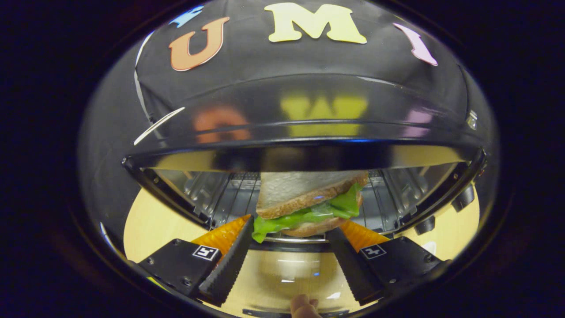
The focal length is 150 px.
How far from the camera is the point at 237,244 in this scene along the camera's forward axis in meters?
0.092

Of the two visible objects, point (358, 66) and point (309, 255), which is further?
point (358, 66)

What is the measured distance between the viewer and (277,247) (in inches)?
7.14

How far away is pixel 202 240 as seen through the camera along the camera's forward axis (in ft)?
0.270

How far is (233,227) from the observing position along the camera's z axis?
11.8 cm

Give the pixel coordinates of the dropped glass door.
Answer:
(282, 274)

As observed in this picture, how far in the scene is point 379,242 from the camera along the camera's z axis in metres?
0.074

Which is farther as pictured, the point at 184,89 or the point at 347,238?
the point at 184,89

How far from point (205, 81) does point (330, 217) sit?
645mm

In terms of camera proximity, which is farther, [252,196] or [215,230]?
[252,196]

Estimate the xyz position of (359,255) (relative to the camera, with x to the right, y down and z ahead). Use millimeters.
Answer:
(50, 70, 64)

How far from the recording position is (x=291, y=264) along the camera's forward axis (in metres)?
0.161

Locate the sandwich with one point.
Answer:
(309, 201)

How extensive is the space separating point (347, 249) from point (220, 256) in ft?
0.291

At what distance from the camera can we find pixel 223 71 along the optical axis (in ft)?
1.327

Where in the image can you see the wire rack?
(388,198)

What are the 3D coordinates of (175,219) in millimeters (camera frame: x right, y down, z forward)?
(-279, 167, 256)

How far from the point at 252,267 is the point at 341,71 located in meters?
0.639

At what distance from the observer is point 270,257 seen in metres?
0.174

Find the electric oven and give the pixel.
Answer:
(299, 132)

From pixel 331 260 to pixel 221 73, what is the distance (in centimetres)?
68.9
